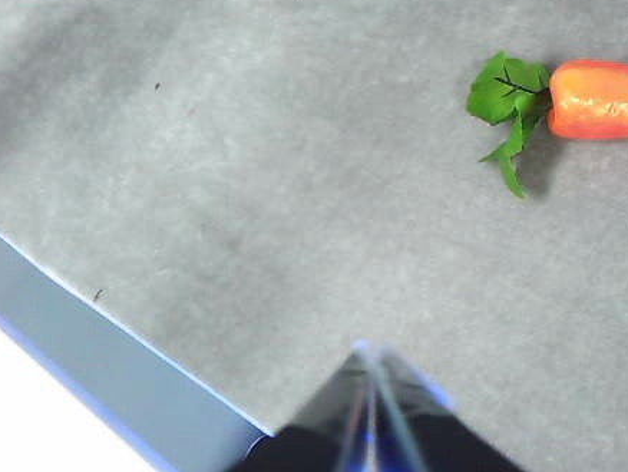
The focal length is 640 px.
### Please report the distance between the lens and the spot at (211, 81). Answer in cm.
46.9 cm

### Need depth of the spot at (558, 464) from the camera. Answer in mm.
296 mm

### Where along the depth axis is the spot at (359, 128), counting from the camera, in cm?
40.5 cm

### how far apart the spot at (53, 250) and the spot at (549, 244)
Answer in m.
0.334 m

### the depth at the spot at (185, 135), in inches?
18.1 in

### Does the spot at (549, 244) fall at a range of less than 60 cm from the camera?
yes

